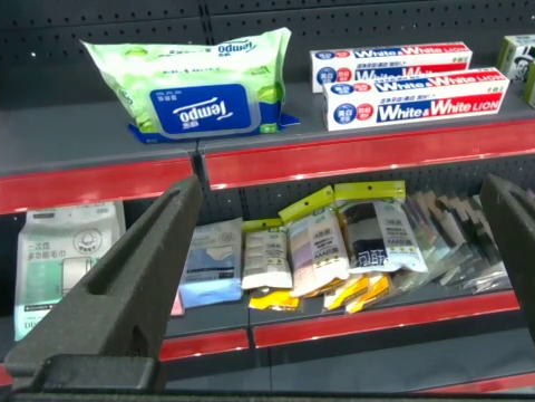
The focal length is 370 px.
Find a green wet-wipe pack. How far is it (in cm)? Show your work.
Pixel: (196, 91)
Opposite edges: (115, 92), (282, 80)
Apparent size = sqrt((282 - 115)^2 + (92 - 80)^2) = 167 px
Real size ≈ 16.8 cm
Depth = focal length * real size / apparent size = 370 * 16.8 / 167 = 37.2 cm
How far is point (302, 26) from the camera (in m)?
0.599
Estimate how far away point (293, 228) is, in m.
0.801
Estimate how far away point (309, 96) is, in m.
0.487
